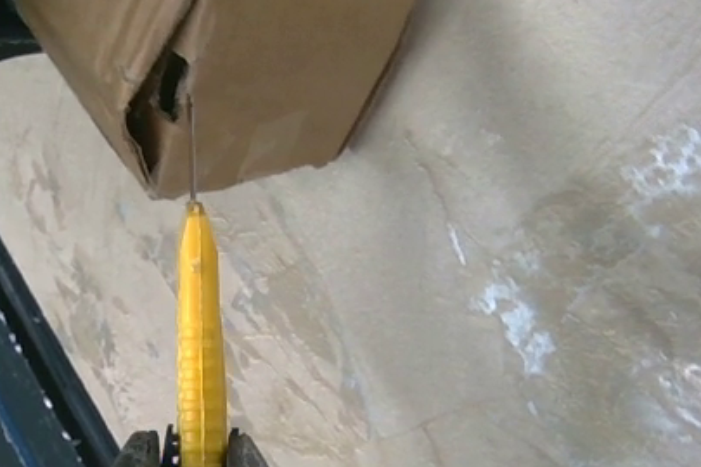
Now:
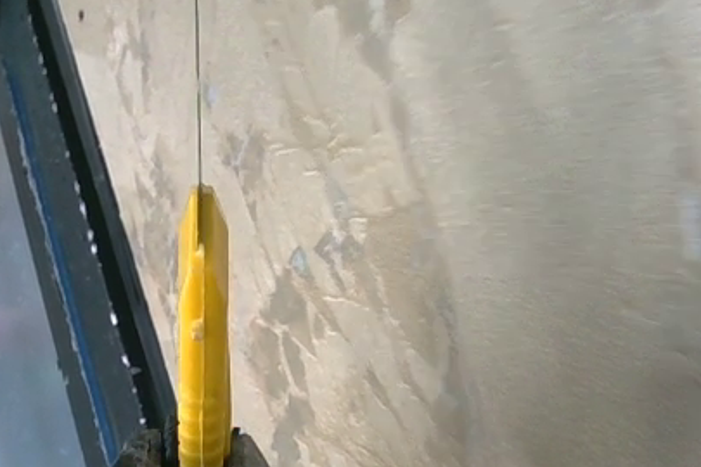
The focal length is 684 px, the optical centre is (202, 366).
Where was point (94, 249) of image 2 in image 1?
[18, 349]
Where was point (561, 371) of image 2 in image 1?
[413, 343]
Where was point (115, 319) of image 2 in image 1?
[49, 403]
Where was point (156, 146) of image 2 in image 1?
[75, 253]
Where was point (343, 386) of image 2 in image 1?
[271, 396]
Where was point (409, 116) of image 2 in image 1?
[284, 207]
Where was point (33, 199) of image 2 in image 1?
out of view
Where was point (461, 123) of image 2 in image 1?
[320, 208]
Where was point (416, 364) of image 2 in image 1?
[321, 365]
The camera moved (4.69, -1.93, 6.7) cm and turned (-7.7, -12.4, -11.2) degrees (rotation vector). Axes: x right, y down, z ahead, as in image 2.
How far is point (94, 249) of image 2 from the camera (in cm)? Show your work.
In image 1: (18, 349)
Lens distortion: small
Corrected for the turn = (18, 349) rotated by (7.7, 12.4, 11.2) degrees = (184, 238)
Shift in x = 184 - 94 = 90 px
Pixels from centre = 184 - 202 = -18 px
Depth = (focal length · move right - pixels from centre · move ahead) / shift = (684 · 4.69 - (-18) · 6.7) / 90 = (3207.96 - (-120.6)) / 90 = 3328.56 / 90 = 37.0 cm
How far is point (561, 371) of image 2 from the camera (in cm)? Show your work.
In image 1: (413, 343)
Lens distortion: small
Corrected for the turn = (413, 343) rotated by (7.7, 12.4, 11.2) degrees = (602, 305)
Shift in y = 305 - 371 = -66 px
Pixels from centre = 305 - 366 = -61 px
Depth = (focal length · move down - pixels from centre · move ahead) / shift = (684 · (-1.93) - (-61) · 6.7) / (-66) = (-1320.12 - (-408.7)) / (-66) = -911.42 / (-66) = 13.8 cm
